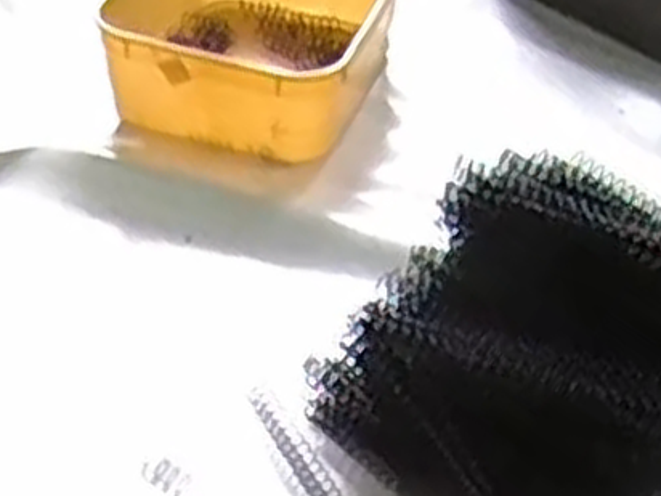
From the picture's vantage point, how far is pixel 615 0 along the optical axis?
2.954 ft

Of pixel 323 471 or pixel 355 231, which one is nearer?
pixel 323 471

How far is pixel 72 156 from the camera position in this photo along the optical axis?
0.753 m

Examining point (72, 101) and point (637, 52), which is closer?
point (72, 101)

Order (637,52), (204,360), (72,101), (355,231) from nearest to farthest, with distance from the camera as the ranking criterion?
(204,360), (355,231), (72,101), (637,52)

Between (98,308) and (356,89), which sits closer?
(98,308)

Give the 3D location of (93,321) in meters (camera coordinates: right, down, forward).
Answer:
(-0.120, 0.038, 0.634)

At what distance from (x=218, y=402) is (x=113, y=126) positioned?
0.257 metres

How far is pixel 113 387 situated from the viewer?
0.586 m

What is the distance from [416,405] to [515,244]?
0.085 metres

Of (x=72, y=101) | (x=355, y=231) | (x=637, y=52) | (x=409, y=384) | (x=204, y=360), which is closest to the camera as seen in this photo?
(x=409, y=384)

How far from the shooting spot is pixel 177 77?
739 millimetres

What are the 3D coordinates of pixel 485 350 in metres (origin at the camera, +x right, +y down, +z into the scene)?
(0.066, 0.044, 0.526)

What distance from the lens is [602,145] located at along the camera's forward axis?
84.2 cm

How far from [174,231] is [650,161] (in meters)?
0.326

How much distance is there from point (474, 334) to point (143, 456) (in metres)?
0.154

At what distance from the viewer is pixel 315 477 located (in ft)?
1.797

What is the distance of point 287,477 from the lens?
548 mm

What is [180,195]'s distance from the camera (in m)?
0.721

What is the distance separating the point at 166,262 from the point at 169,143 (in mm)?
114

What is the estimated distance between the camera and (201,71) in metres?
0.732

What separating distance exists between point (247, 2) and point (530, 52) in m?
0.211

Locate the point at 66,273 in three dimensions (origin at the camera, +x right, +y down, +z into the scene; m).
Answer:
(-0.140, 0.014, 0.667)
